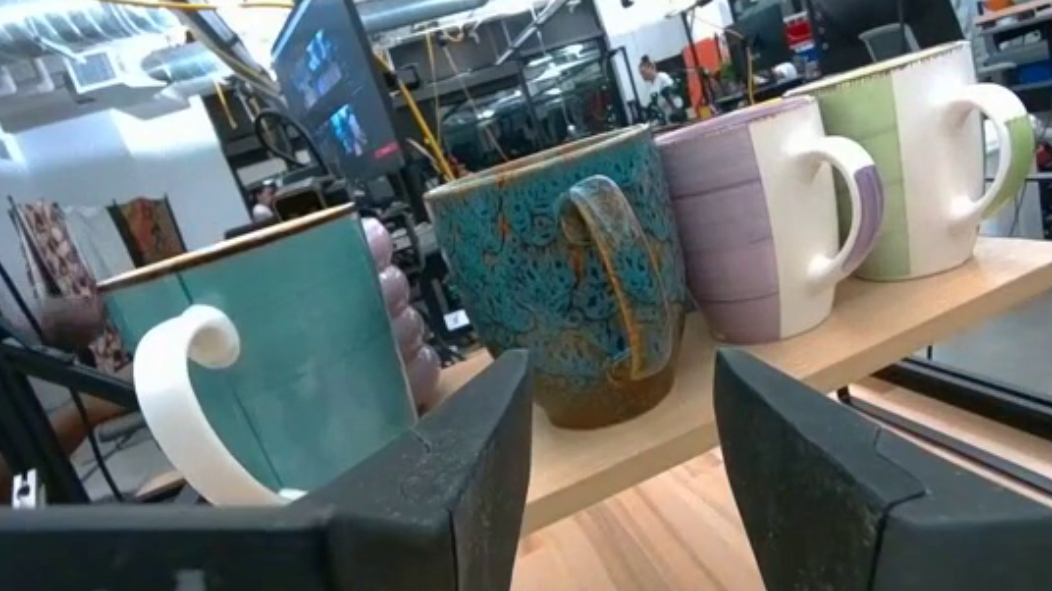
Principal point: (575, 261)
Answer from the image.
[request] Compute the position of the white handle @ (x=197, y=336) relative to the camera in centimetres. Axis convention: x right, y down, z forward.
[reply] (-11.7, 2.4, 19.8)
